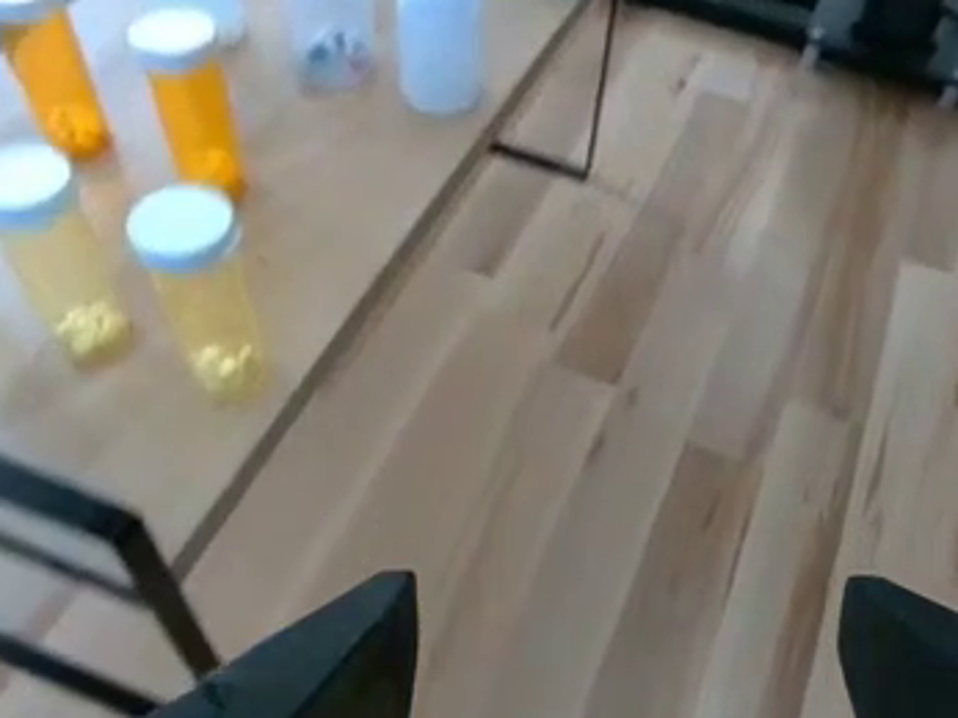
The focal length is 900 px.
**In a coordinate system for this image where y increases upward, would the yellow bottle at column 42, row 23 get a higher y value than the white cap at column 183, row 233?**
Yes.

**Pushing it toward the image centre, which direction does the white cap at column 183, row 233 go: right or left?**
Right.

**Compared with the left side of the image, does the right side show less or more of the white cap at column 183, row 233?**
Less.

